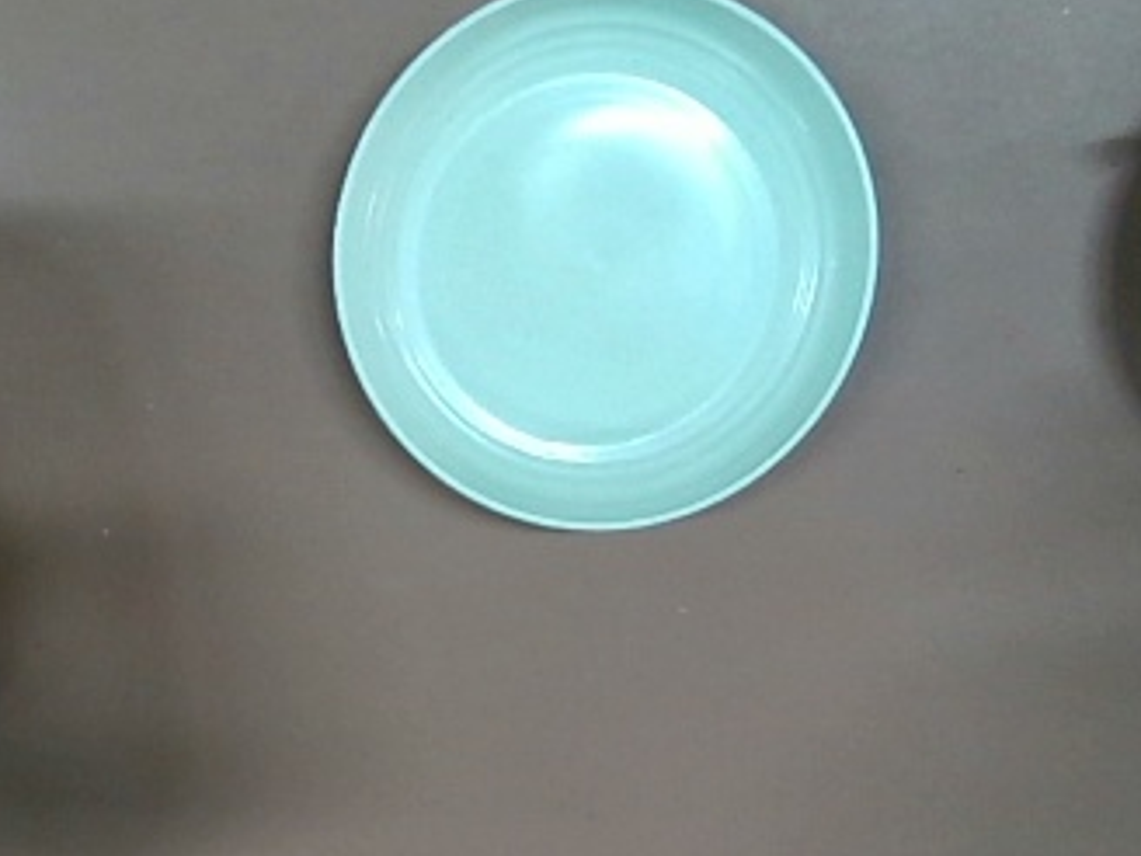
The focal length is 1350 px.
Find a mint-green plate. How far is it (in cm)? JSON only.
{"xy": [610, 203], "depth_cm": 50.2}
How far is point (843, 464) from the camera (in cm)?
53.3
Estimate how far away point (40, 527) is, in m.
0.550
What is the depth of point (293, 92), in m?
0.504
